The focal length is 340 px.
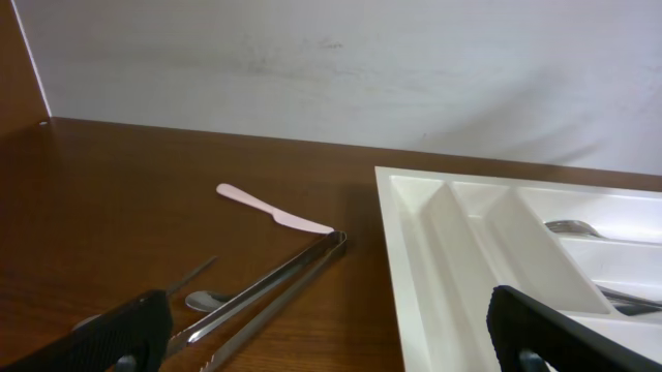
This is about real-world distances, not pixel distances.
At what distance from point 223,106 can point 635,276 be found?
0.63 metres

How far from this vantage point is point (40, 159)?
49.2cm

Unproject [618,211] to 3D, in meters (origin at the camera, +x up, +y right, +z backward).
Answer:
(-0.032, 0.373, -0.435)

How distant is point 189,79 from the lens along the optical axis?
0.59 m

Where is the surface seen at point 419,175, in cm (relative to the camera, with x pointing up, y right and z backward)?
(1.5, 11.3, -43.9)

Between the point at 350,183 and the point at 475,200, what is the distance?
0.17m

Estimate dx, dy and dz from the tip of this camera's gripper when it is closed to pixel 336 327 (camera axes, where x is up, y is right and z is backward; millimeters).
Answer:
(-84, 4, -187)

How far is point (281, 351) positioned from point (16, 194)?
1.312 feet

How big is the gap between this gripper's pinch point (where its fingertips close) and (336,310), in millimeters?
216

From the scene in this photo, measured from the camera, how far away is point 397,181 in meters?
0.43

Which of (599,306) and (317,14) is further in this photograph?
(317,14)

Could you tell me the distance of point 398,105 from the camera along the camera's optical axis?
0.59 meters

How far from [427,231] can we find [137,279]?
1.040 ft

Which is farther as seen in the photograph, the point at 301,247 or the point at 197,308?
the point at 301,247

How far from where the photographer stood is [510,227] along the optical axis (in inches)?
16.14

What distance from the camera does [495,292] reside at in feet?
0.30

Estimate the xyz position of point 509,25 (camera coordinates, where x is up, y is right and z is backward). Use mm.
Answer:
(254, 277, -522)

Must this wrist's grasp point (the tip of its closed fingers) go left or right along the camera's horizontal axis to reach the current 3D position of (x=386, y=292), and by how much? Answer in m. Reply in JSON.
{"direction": "right", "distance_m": 0.052}

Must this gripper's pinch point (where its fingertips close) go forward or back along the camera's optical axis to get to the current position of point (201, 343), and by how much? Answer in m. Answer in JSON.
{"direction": "forward", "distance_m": 0.165}

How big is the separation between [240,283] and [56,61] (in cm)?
58.7

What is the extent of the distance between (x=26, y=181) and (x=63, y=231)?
0.15 metres

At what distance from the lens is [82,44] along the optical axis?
0.58m

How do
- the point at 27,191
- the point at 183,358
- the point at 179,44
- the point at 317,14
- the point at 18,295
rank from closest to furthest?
1. the point at 183,358
2. the point at 18,295
3. the point at 27,191
4. the point at 317,14
5. the point at 179,44

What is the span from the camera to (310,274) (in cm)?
33.0

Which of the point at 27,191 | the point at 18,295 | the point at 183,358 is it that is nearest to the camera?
the point at 183,358

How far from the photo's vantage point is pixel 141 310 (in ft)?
0.27
